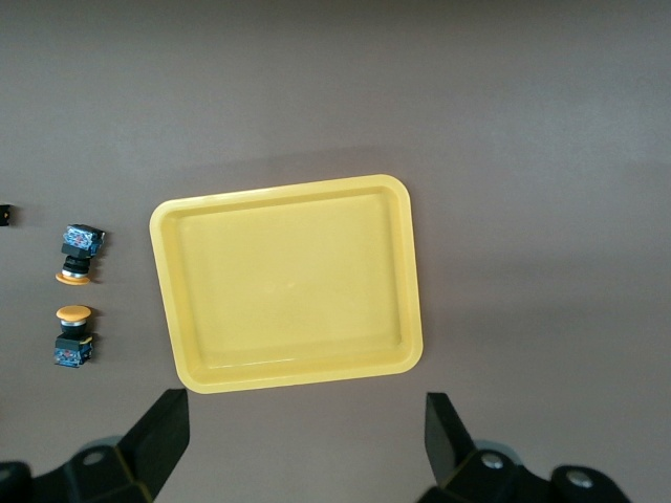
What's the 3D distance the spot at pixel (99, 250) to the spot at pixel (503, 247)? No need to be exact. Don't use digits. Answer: Fifty-five centimetres
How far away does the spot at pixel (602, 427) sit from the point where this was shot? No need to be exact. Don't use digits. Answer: Fifty-eight centimetres
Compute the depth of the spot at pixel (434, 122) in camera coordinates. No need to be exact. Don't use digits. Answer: Fifty-two centimetres
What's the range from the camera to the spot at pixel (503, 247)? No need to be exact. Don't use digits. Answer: Fifty-four centimetres
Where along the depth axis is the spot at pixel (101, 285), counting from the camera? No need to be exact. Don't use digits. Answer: Fifty-six centimetres
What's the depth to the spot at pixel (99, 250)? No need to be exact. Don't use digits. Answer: Fifty-five centimetres
